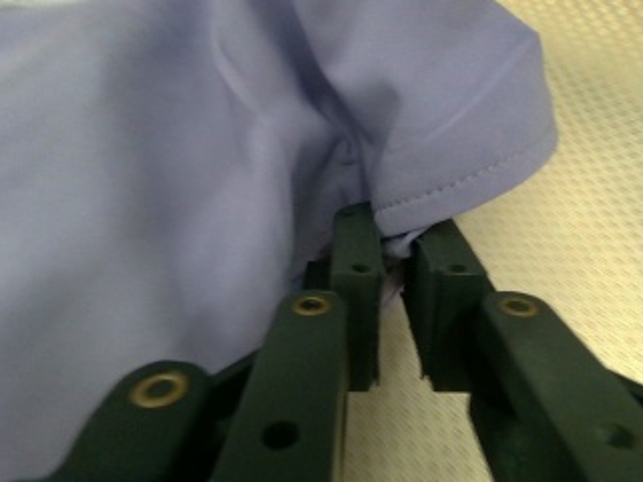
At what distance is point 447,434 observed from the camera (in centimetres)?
11.0

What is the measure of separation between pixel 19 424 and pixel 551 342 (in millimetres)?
128

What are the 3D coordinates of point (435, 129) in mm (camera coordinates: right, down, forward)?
(24, -24, 90)

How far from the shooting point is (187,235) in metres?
0.13

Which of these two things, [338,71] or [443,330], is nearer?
[443,330]

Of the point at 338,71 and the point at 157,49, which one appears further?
the point at 157,49

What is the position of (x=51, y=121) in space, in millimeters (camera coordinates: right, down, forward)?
(-83, -37, 141)

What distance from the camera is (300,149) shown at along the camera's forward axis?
11.9cm

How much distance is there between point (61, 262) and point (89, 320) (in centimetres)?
1.8

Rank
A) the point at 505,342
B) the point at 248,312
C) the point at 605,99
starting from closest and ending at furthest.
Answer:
the point at 505,342 < the point at 248,312 < the point at 605,99

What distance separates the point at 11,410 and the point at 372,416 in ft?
0.30

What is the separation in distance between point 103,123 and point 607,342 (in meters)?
0.16

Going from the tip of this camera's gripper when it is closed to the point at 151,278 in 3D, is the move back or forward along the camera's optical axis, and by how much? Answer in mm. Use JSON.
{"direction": "forward", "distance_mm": 22}

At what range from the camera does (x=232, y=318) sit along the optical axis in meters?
0.12

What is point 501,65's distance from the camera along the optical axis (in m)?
0.09

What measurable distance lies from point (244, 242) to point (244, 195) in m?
0.01

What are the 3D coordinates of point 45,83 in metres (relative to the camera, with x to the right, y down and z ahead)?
(-0.087, -0.050, 0.146)

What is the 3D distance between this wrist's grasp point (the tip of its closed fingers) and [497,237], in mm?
51

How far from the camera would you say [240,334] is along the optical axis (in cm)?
12.2

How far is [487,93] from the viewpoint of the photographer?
0.09 meters

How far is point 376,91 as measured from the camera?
94 millimetres

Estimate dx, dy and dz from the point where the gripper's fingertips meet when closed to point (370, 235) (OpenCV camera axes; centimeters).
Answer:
(-0.4, 0.3, -1.4)

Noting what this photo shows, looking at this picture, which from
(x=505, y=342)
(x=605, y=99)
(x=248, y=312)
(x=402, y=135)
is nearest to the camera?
(x=505, y=342)

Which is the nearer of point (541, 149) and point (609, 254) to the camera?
point (541, 149)

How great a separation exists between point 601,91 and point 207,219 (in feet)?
0.49

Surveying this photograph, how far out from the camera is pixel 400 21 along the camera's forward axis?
9.3cm

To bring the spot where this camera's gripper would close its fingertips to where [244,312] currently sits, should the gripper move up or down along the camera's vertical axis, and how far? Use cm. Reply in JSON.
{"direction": "down", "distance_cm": 2.4}
